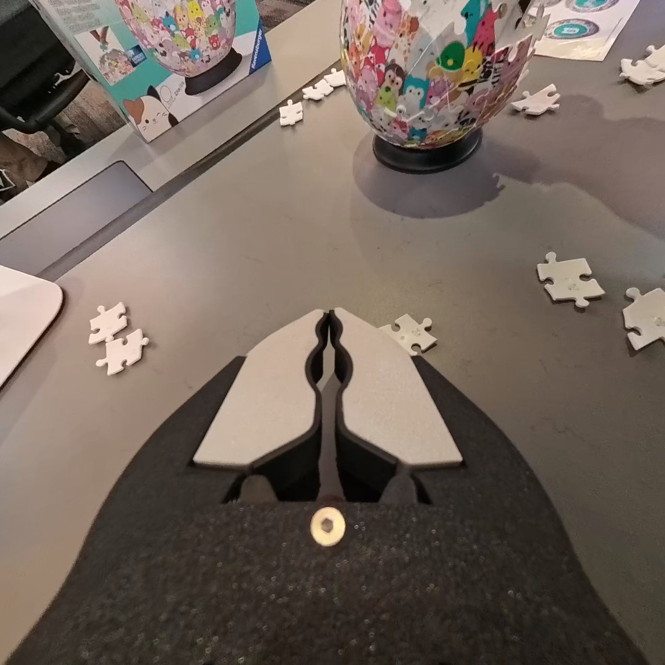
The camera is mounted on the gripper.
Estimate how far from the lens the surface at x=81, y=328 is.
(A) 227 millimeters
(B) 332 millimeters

A

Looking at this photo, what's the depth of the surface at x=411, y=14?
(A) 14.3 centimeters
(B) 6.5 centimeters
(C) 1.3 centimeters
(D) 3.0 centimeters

A

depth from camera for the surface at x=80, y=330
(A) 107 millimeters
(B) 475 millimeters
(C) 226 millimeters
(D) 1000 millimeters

C

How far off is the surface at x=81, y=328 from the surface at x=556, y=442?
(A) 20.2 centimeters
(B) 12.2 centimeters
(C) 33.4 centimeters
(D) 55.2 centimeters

C

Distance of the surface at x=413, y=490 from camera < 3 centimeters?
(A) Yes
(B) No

B

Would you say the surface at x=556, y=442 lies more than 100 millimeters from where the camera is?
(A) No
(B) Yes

B

